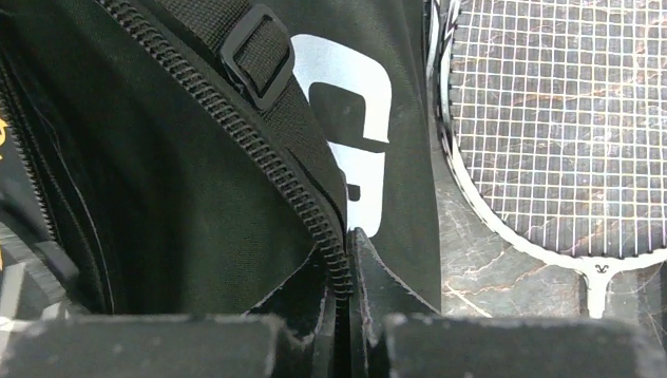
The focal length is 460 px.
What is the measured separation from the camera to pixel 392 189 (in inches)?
8.81

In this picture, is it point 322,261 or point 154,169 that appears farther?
point 154,169

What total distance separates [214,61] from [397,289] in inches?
2.41

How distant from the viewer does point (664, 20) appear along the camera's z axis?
0.902ft

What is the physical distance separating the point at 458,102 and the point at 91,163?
0.660ft

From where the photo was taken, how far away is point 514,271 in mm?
274

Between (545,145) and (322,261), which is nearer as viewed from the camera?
(322,261)

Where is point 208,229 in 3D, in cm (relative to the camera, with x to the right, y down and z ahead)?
(-5.7, 1.9, 21.1)

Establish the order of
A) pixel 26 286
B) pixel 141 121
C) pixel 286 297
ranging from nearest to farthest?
pixel 286 297, pixel 141 121, pixel 26 286

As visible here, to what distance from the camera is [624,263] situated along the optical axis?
270 mm

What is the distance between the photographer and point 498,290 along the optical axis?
0.27 m

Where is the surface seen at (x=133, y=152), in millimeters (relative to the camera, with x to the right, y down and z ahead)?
(-91, -17, 210)

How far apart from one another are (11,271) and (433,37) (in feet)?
0.90

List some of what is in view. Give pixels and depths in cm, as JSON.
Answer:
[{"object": "white-framed racket", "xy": [601, 88], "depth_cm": 27.4}]

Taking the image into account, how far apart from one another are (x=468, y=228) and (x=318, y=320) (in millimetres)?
216

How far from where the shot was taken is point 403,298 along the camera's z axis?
0.286 feet

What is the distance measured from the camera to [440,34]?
0.28 meters

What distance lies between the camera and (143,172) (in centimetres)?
21.3
